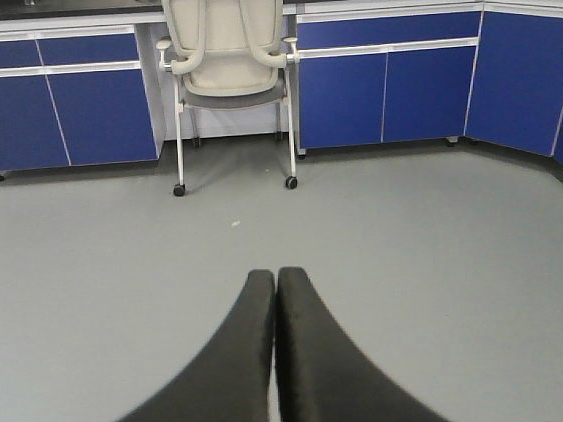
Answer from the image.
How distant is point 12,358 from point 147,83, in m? Estimated: 1.180 metres.
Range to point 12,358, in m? I'd estimate 1.381 metres.
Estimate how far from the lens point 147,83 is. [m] 2.072 metres from the camera.
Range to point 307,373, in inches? Its depth is about 3.0 inches.
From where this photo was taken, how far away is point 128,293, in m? 1.581 metres.
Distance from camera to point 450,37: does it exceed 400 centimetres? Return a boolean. False
